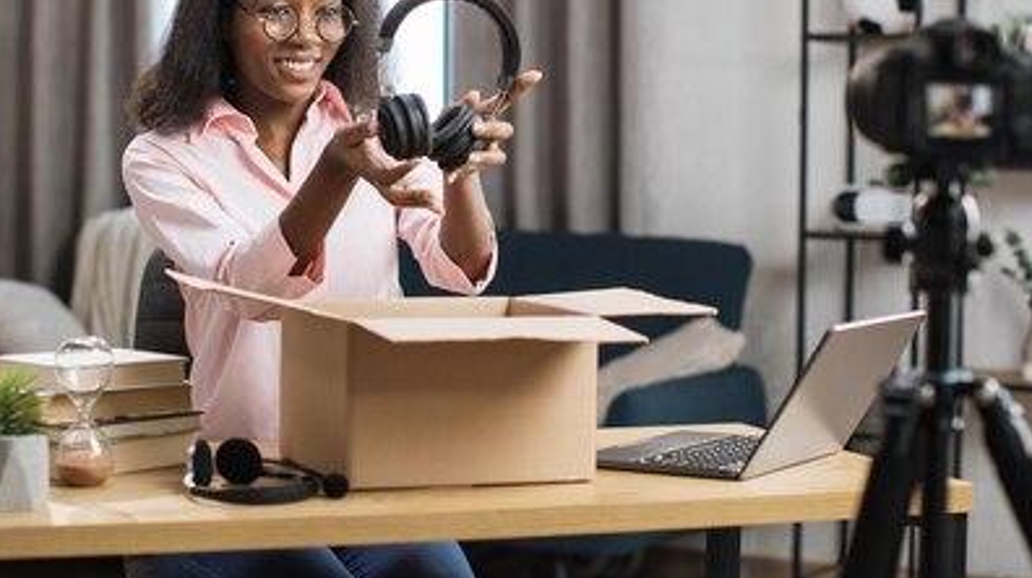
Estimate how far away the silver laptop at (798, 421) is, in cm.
228.7
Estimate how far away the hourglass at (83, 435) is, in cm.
217.6
